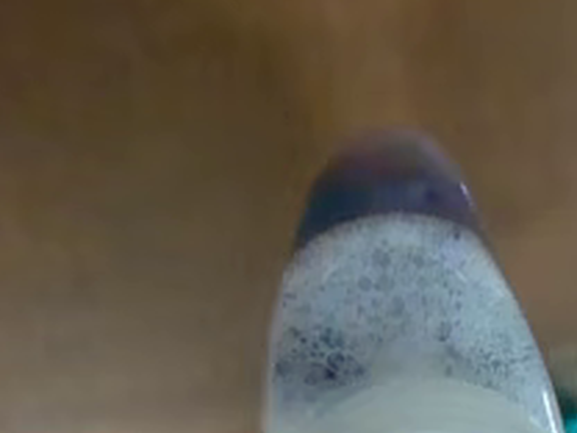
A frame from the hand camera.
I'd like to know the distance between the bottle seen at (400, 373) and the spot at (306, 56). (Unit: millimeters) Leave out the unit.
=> 145
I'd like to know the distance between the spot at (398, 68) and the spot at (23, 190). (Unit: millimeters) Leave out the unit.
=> 117
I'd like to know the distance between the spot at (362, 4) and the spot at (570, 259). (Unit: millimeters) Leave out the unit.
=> 100
